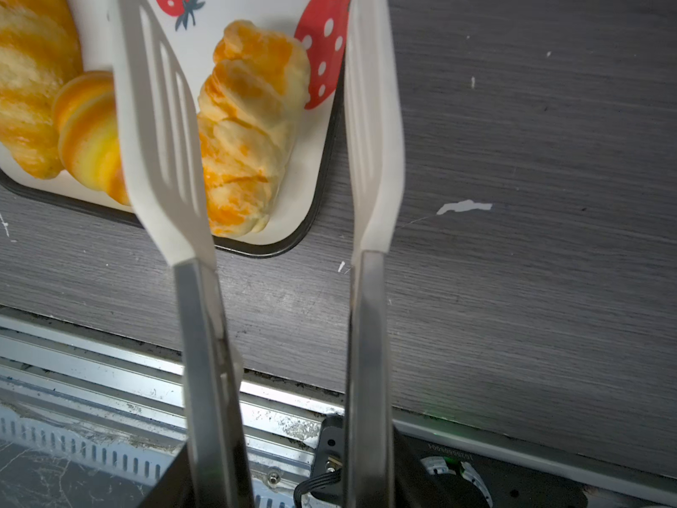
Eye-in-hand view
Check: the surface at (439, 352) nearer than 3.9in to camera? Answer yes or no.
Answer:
no
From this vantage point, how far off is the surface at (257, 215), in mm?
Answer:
Measured from the camera, the surface at (257, 215) is 164mm away.
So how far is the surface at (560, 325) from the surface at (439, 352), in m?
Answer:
Going straight from the surface at (560, 325) to the surface at (439, 352) covers 0.08m.
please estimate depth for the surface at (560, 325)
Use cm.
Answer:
The estimated depth of the surface at (560, 325) from the camera is 22cm.
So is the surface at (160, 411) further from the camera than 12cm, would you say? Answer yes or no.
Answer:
yes
